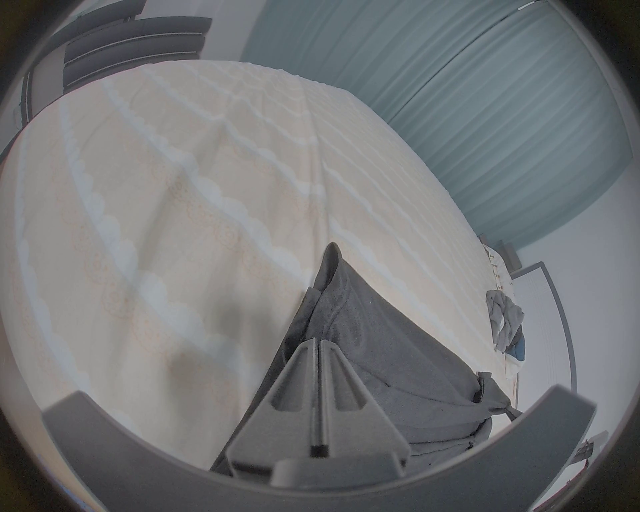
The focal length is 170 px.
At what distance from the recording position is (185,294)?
3.31 inches

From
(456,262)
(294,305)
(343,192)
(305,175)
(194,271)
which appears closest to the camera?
(194,271)

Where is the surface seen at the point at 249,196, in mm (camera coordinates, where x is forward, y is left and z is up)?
(133, 58, 49)

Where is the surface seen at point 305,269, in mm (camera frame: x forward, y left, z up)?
(136, 11, -11)

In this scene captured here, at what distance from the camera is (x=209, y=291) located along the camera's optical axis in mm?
93

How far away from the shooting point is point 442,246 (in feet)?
1.152

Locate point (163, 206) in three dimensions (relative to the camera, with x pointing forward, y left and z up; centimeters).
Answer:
(9.1, 10.6, 3.4)

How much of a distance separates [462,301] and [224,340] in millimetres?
426

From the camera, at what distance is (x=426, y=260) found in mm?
266

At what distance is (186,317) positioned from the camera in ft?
0.262

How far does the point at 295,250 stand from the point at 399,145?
84.6 centimetres

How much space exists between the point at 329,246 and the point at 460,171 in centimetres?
154.8

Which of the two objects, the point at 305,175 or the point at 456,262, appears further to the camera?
the point at 456,262

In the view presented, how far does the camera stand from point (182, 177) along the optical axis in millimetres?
105

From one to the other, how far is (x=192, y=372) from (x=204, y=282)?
0.053m

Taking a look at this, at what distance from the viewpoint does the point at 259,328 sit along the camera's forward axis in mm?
101

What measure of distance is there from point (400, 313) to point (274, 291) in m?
0.138

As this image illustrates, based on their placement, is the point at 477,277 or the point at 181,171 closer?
the point at 181,171

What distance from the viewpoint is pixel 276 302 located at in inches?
4.50

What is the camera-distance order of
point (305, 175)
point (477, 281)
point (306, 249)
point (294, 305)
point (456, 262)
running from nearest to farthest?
1. point (294, 305)
2. point (306, 249)
3. point (305, 175)
4. point (456, 262)
5. point (477, 281)

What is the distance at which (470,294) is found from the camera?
36.0 centimetres

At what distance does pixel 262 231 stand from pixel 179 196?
0.223ft

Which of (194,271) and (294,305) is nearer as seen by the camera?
(194,271)
